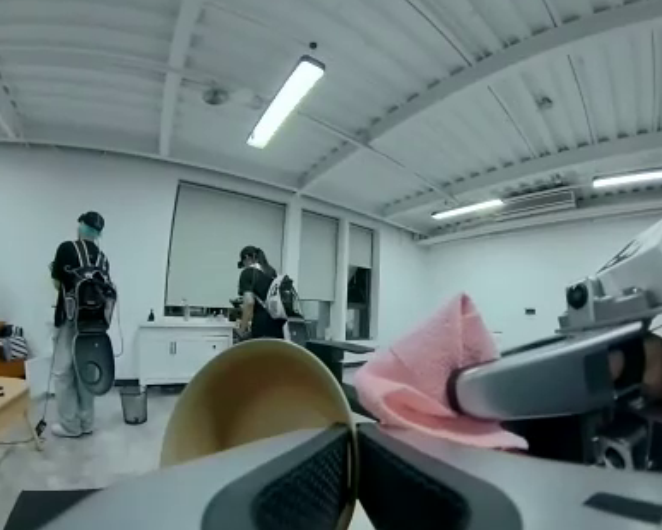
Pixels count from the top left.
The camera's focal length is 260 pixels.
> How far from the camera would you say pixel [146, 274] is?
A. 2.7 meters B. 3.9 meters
A.
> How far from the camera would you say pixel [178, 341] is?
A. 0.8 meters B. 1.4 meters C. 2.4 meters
C.
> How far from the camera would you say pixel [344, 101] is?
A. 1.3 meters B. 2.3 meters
B.
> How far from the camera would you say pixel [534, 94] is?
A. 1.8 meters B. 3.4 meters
A.
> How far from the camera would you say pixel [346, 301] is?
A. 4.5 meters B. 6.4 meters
A.
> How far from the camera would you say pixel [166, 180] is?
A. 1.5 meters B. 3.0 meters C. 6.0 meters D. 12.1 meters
B.
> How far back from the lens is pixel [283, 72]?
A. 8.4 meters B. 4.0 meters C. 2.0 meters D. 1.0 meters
C.
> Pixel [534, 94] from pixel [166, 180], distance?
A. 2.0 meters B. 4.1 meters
B.
